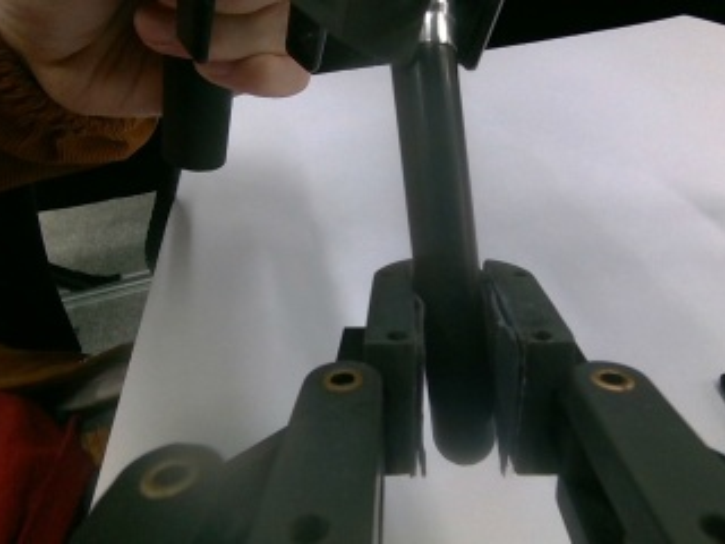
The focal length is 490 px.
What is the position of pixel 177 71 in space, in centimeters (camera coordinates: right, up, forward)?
(-6.4, 7.0, 17.8)

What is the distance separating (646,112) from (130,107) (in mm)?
322

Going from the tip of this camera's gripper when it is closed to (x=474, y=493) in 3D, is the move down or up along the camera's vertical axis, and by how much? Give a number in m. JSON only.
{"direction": "down", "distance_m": 0.064}

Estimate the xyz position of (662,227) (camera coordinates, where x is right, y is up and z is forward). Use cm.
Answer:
(15.1, 2.2, 23.5)

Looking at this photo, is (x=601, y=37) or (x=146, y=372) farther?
(x=601, y=37)

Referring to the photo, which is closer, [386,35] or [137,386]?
[386,35]

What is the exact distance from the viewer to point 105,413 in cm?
33.8

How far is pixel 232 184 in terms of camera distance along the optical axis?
1.087ft

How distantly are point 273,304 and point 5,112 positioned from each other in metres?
0.140

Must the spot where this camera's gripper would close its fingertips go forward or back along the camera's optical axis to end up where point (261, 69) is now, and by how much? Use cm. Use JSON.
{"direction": "forward", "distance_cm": 5.6}

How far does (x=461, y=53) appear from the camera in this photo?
8.1cm

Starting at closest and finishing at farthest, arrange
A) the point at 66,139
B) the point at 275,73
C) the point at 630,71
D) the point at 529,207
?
the point at 275,73, the point at 66,139, the point at 529,207, the point at 630,71

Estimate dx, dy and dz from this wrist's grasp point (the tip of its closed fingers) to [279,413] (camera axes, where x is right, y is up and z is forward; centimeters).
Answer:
(-5.0, -4.7, 7.6)

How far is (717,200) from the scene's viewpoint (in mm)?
244

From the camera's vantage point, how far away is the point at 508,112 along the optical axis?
14.15 inches

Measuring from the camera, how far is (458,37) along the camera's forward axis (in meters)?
0.081

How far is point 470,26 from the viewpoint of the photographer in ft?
0.260

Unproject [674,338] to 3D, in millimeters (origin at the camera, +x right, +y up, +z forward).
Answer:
(123, -27, 184)

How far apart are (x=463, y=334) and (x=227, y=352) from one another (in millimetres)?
154

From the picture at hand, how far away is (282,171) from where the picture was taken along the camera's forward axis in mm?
335

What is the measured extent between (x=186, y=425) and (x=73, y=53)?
0.143 meters

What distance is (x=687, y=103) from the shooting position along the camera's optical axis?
332mm

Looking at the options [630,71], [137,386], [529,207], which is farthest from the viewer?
[630,71]

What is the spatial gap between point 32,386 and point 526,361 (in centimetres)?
34.1

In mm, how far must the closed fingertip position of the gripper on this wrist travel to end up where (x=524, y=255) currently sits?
139

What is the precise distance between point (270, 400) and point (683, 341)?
16.2 cm

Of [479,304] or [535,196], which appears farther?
[535,196]
